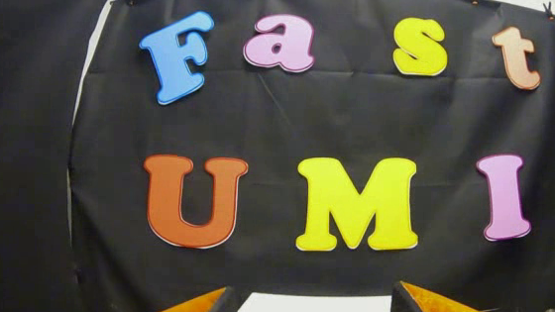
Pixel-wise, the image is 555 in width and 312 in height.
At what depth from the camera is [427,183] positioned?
2.601 feet

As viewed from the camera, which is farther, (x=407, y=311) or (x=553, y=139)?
(x=553, y=139)

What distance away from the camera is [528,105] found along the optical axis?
30.29 inches

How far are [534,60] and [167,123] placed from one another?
1.26 m

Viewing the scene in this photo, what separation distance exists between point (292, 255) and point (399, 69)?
0.68 meters

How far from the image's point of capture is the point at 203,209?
0.84 meters

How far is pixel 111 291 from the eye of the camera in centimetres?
78.8

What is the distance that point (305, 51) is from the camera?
0.91 metres

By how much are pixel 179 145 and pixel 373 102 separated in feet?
1.87

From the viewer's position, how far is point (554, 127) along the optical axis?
73.0 cm

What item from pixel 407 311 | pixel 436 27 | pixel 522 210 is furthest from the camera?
pixel 436 27

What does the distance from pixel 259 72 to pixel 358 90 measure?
300 millimetres

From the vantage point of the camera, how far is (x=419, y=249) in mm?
749

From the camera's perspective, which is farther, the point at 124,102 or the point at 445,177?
the point at 124,102

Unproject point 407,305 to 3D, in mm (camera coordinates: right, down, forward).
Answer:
(54, 73, 113)

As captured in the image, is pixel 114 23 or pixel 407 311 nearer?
pixel 407 311

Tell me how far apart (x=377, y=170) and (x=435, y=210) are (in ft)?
0.68

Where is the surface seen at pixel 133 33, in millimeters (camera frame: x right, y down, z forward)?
(-516, -478, 952)

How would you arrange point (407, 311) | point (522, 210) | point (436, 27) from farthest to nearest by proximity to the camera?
point (436, 27) > point (522, 210) > point (407, 311)

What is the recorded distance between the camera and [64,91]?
789mm

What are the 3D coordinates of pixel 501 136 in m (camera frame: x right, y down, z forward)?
(0.664, -0.068, 0.772)

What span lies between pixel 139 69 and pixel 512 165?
1.20m

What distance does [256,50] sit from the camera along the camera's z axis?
3.037 feet
